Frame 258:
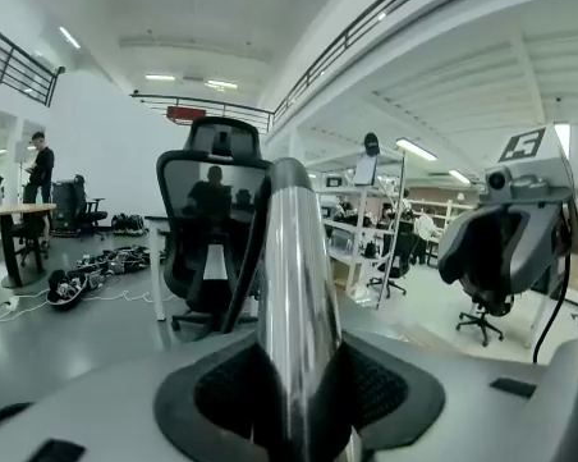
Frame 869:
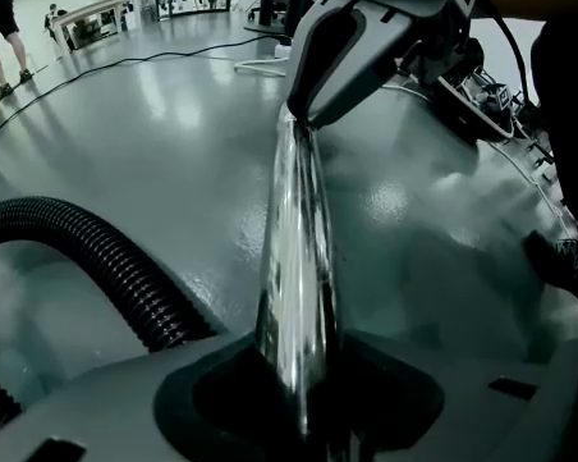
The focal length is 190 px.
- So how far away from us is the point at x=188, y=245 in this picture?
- Close to 0.5 ft.
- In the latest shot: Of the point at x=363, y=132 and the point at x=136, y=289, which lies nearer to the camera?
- Closer: the point at x=136, y=289
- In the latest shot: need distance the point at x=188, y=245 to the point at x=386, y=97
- Looks like 1.9 ft.
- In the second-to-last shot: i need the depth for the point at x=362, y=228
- The camera is 6.5 ft from the point at x=362, y=228.
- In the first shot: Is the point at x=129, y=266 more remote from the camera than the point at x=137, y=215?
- Nope.
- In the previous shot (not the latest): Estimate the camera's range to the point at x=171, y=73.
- Estimated at 19.8 ft.
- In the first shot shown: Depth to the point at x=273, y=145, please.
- That's 16.5 ft.
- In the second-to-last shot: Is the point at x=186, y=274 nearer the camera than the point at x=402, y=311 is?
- Yep.
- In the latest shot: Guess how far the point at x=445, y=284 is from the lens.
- Looks like 0.6 ft.
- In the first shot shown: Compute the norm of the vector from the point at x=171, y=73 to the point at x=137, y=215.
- ~22.5 ft
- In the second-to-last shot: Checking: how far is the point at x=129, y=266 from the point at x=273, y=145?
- I'd say 14.5 ft.
